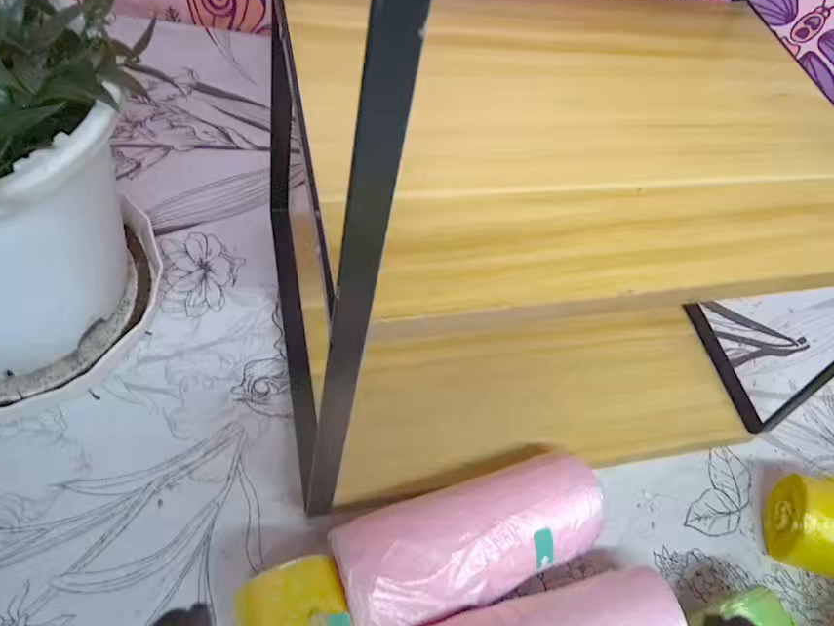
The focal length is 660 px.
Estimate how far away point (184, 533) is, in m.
0.331
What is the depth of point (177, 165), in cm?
47.3
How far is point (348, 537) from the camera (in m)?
0.308
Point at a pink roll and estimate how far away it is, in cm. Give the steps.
Pixel: (442, 552)
Opposite edges: (345, 589), (601, 492)
Apparent size = √((601 − 345)² + (589 − 492)²) = 274 px
True size ≈ 13.7 cm
Distance = focal length × true size / apparent size = 660 × 13.7 / 274 = 33.0 cm
